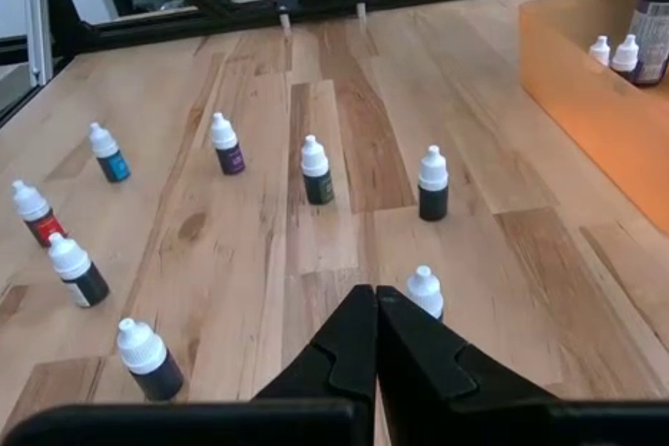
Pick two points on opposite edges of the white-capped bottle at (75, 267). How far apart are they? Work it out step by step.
Actual size: about 4.7 cm
Endpoints: (54, 234), (98, 303)
Apparent size = sqrt((98 - 54)^2 + (303 - 234)^2) = 82 px
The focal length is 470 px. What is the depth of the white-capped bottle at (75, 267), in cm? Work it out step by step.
Depth = focal length * actual size / apparent size = 470 * 4.7 / 82 = 26.9 cm
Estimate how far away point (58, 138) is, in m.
0.47
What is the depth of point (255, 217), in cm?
32.3
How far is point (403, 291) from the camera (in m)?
0.25
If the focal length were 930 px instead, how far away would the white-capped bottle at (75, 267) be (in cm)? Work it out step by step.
Depth = focal length * actual size / apparent size = 930 * 4.7 / 82 = 53.3 cm
